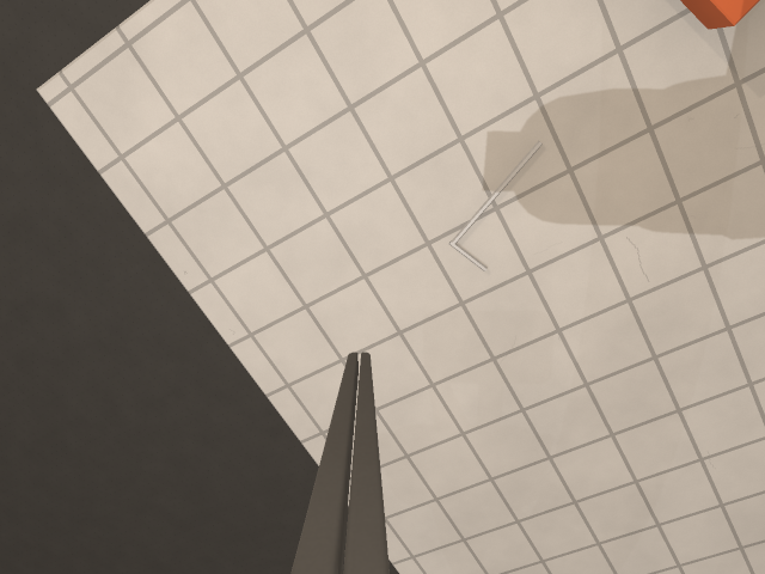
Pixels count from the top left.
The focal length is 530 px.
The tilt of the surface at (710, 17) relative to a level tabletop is 90 deg.
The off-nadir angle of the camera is 23 deg.
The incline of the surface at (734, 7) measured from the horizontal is 0 deg.
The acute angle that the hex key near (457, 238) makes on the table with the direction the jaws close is 52 deg.
